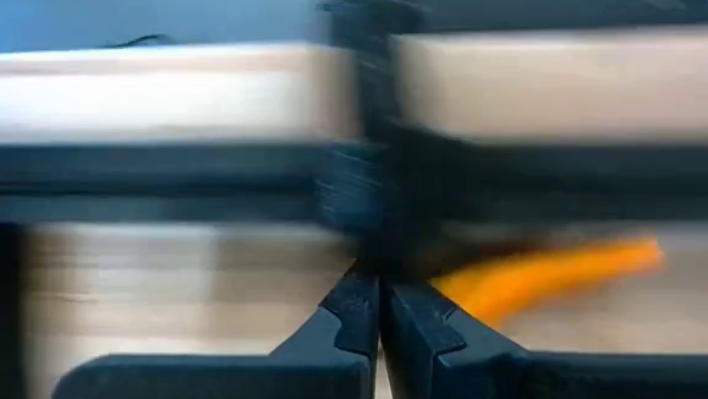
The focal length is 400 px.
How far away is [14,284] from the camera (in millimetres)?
112

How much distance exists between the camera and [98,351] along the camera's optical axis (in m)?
0.111

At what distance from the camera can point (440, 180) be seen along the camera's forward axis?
9.3cm

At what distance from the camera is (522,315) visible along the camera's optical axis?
102 millimetres

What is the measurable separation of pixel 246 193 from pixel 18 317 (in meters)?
0.084

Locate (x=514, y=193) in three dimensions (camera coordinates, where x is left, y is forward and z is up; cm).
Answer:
(-3.7, 9.2, 0.1)

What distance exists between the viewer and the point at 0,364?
11.3 cm

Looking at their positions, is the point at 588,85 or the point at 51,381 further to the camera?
the point at 51,381

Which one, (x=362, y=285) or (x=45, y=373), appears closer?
(x=362, y=285)

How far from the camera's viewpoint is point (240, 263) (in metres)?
0.106

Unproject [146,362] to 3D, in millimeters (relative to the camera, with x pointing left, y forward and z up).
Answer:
(19, 34, -15)

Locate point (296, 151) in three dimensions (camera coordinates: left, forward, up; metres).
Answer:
(0.013, 0.092, 0.011)

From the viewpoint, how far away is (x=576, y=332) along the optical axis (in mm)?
102

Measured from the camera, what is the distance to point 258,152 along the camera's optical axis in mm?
92

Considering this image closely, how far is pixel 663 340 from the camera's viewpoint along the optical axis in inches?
3.96

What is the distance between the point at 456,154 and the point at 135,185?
0.076 m

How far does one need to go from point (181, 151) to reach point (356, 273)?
50 mm

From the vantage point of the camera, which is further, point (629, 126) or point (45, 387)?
point (45, 387)

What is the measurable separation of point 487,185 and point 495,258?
0.064 ft

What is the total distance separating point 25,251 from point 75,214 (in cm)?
3.4

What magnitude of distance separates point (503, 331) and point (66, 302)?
122 millimetres
